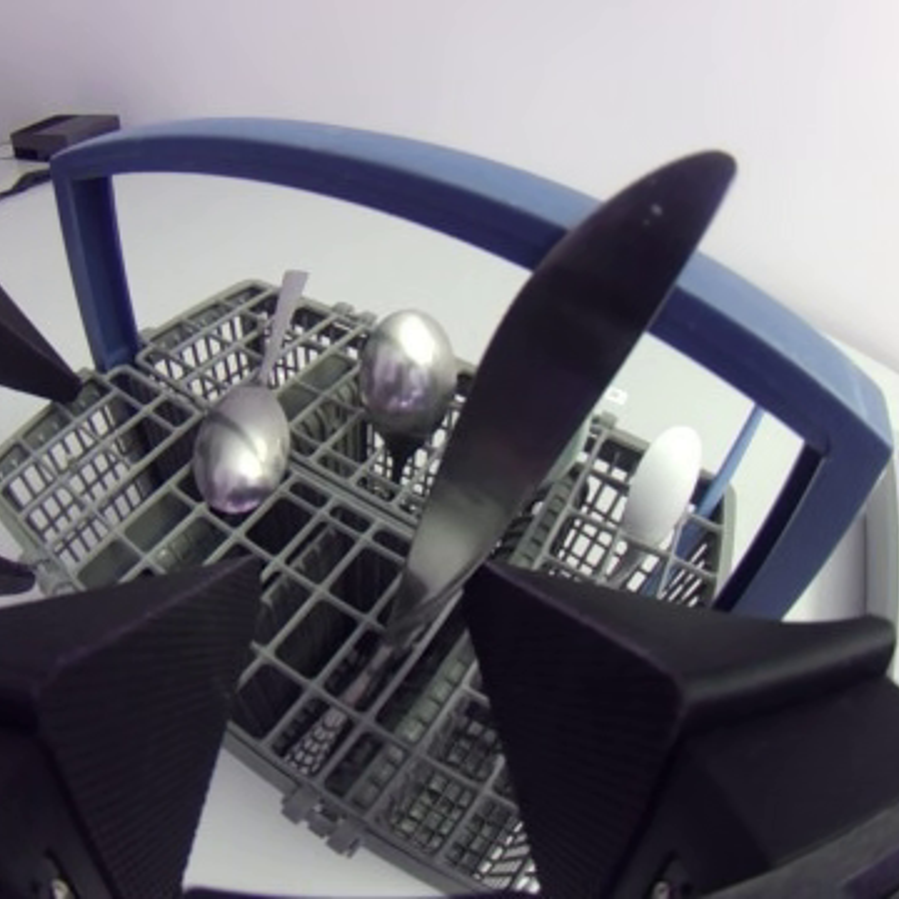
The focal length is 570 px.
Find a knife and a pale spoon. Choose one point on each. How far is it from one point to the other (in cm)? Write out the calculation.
Knife: at (555, 350), depth ~ 6.8 cm
Pale spoon: at (668, 475), depth ~ 13.6 cm
Offset across the image ~ 6.1 cm
Depth offset = 13.6 - 6.8 = 6.8 cm
Distance = sqrt(offset across the image**2 + depth offset**2) = sqrt(6.1**2 + 6.8**2) = 9.1 cm
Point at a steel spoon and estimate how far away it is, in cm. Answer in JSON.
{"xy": [243, 455], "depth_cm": 15.8}
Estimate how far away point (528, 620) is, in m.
0.089
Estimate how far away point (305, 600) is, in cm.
14.5
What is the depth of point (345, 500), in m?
0.157
